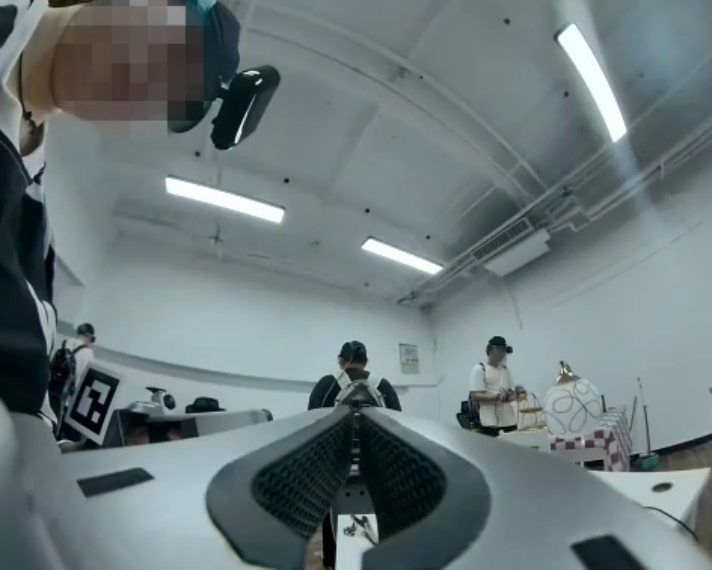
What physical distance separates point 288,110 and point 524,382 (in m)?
4.471

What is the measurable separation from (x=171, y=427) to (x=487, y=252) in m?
3.420

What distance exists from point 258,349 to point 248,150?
8.135 feet

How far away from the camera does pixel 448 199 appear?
9.245 ft

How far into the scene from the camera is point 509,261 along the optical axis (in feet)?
9.632

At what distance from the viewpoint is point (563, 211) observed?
2.238 m

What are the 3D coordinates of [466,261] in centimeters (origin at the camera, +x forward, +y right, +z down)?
(346.9, 178.9, -38.5)

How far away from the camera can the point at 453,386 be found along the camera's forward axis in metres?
3.796

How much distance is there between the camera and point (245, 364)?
2767 millimetres

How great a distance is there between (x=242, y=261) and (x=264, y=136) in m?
1.868

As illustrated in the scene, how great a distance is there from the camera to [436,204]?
2.877 m

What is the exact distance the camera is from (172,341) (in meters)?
2.424

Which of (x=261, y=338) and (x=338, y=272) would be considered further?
(x=338, y=272)

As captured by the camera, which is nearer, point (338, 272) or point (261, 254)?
point (261, 254)

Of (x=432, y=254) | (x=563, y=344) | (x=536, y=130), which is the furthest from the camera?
(x=432, y=254)

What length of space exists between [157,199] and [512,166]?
4.642 metres

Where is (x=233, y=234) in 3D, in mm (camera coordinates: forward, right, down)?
(3098, -1805, -752)

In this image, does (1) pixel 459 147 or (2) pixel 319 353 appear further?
(2) pixel 319 353

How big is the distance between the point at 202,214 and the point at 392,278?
3270mm

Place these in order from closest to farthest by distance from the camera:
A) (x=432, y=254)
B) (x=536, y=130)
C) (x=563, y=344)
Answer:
(x=536, y=130) < (x=563, y=344) < (x=432, y=254)

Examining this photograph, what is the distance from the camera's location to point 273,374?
9.479ft

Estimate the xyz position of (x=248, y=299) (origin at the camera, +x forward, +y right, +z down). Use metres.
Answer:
(3.134, -1.566, 0.202)

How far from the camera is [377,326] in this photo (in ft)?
13.197
